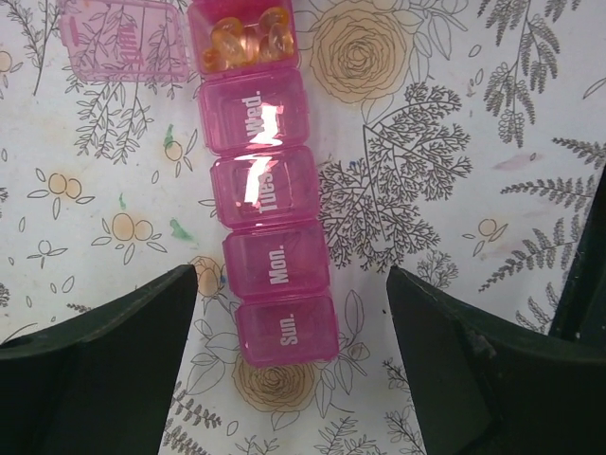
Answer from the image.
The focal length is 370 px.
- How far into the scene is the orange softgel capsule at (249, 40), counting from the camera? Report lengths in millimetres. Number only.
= 140
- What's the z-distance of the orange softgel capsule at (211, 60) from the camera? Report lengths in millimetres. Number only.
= 139
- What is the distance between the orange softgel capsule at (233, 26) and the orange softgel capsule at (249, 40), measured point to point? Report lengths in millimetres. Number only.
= 9
